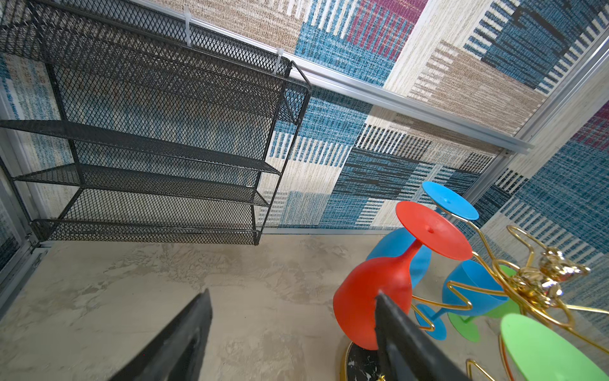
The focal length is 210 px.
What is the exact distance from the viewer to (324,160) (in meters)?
0.548

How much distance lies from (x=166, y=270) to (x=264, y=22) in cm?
45.4

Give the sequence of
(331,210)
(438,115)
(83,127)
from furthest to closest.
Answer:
(331,210)
(438,115)
(83,127)

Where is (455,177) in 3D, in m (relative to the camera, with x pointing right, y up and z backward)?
(0.561, 0.020, -0.734)

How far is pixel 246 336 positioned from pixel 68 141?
0.439 meters

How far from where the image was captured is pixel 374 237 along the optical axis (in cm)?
69.6

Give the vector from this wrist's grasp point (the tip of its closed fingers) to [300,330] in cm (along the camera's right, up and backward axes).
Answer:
(1.6, -20.8, -30.9)

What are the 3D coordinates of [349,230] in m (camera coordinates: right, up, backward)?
(0.184, -0.140, -0.686)

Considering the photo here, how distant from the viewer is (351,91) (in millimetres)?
401

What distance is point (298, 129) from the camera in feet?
0.985

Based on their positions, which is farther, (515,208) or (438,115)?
(515,208)

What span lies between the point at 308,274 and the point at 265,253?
0.113 meters

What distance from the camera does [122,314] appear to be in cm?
34.0

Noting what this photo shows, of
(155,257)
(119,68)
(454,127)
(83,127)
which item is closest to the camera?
(119,68)

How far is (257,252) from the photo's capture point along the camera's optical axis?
512mm

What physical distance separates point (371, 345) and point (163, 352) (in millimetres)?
286

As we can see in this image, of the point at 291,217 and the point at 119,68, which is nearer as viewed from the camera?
the point at 119,68

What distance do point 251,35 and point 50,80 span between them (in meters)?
0.303

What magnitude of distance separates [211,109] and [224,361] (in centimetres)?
40.1

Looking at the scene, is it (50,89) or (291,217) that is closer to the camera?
(50,89)

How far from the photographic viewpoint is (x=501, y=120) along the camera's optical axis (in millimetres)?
624

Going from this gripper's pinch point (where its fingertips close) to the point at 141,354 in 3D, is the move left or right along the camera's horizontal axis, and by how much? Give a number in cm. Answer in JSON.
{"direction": "left", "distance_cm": 4.0}

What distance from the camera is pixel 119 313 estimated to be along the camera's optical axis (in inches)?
13.38

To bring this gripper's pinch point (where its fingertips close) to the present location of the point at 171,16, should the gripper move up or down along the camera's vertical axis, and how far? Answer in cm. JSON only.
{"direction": "up", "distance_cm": 25.9}

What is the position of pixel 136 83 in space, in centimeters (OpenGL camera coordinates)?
(-22.8, 13.7, -31.3)

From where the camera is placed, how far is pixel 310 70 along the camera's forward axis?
36.7cm

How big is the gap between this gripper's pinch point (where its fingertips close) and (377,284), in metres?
0.193
